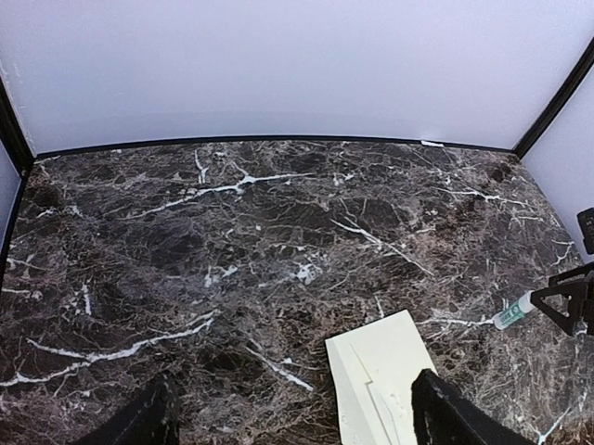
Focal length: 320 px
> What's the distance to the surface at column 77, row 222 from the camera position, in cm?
35.9 cm
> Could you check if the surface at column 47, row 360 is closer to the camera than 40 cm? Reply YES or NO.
YES
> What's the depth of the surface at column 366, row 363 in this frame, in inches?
13.0 in
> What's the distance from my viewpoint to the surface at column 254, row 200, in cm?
43.8 cm
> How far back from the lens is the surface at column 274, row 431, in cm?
27.4 cm
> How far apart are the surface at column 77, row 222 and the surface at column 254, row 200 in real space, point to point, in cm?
24.8 cm
